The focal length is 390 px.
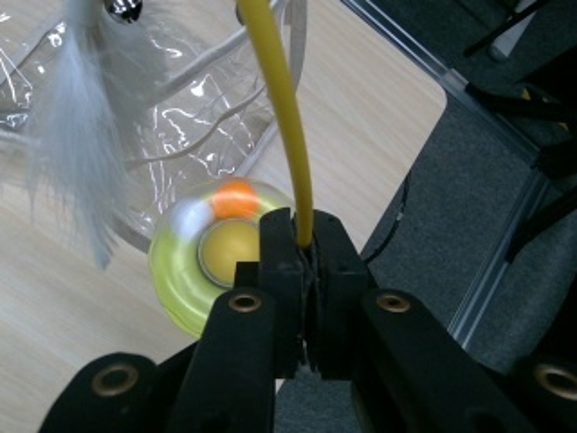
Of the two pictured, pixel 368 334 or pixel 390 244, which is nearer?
pixel 368 334

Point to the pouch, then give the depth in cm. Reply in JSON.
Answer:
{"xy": [179, 100], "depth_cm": 40.2}

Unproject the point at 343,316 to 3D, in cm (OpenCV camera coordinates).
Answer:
(1.1, 2.0, 8.1)

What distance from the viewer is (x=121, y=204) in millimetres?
372

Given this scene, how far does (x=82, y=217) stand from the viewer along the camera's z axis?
361 millimetres

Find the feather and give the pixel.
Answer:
[74, 136]

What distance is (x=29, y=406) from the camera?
328 mm

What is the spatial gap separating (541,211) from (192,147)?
121.5 centimetres

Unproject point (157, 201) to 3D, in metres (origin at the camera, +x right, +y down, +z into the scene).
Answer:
(-0.130, -0.015, 0.381)

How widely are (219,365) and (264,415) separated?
0.012 meters

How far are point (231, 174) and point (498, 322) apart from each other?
1.172 metres

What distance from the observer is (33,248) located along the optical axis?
34.5 centimetres

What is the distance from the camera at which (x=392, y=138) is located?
473 millimetres

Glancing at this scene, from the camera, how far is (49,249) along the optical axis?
34.9 cm

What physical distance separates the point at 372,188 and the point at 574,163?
3.732 ft

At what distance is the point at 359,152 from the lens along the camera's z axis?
45.7 cm

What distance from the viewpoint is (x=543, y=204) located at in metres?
1.361

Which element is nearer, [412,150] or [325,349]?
[325,349]

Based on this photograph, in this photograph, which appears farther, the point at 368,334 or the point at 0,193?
the point at 0,193
